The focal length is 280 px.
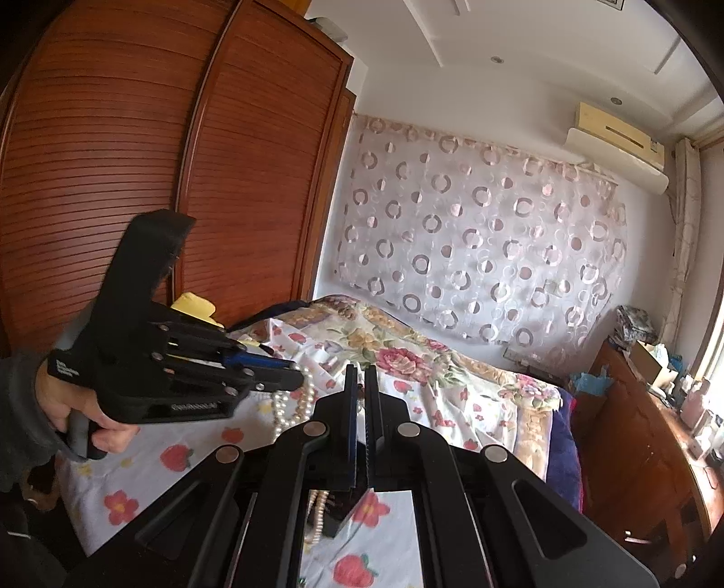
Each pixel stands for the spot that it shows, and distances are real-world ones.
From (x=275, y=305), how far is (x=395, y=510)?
1213 mm

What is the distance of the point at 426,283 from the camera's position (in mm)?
2104

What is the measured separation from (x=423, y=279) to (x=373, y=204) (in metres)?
0.728

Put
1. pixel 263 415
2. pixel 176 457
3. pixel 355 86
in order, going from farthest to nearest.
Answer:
pixel 355 86
pixel 263 415
pixel 176 457

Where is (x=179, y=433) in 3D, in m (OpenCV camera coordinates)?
(-0.275, 0.196, 0.325)

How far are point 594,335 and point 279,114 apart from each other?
236.3cm

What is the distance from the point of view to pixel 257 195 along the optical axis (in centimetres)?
101.5

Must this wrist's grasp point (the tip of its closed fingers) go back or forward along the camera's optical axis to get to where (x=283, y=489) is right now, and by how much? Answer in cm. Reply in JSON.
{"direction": "back", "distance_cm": 7.5}

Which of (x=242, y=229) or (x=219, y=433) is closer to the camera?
(x=219, y=433)

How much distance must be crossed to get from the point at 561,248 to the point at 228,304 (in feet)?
6.716

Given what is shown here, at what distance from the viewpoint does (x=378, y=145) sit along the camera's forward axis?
2011 millimetres

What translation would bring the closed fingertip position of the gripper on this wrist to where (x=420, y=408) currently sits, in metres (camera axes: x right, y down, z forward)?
(0.207, 0.326, 0.787)

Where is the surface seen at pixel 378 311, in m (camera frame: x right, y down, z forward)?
(0.102, 0.035, 1.561)

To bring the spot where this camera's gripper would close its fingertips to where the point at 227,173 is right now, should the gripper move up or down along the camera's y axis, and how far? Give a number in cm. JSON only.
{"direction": "up", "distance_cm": 51.4}

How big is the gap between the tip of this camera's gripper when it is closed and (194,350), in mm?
135

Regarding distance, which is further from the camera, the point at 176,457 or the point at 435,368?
the point at 435,368

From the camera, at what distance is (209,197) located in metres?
0.825

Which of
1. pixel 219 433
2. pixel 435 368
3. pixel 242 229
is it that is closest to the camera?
pixel 219 433

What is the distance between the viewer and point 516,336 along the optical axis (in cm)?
184.8

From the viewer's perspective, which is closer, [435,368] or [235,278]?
[235,278]

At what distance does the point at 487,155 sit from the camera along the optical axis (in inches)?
65.04

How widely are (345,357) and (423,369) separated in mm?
347

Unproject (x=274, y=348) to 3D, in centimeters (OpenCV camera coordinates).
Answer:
(-30.6, 15.6, 95.4)

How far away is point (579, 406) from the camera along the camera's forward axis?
1.231m

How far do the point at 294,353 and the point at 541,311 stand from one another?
1.715m

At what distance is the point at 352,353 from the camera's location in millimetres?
1159

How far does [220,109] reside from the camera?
684 millimetres
